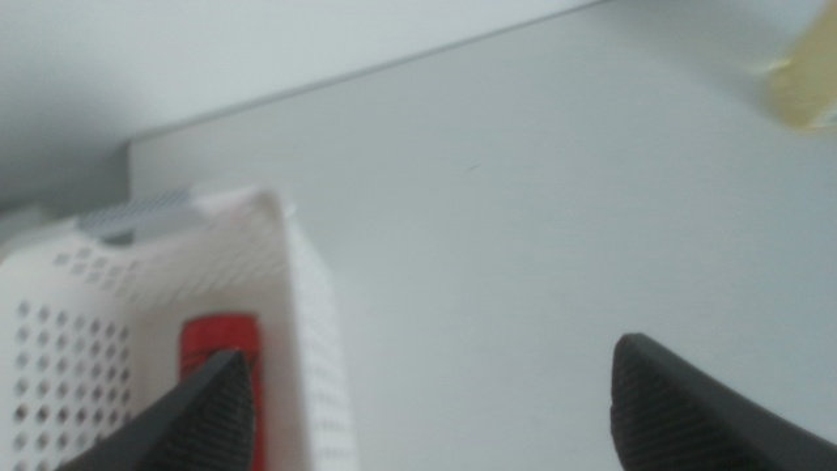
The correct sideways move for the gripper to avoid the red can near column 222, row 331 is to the right.
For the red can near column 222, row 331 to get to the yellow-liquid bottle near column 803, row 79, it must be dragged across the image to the right.
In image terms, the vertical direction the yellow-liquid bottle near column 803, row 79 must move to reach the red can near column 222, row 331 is down.
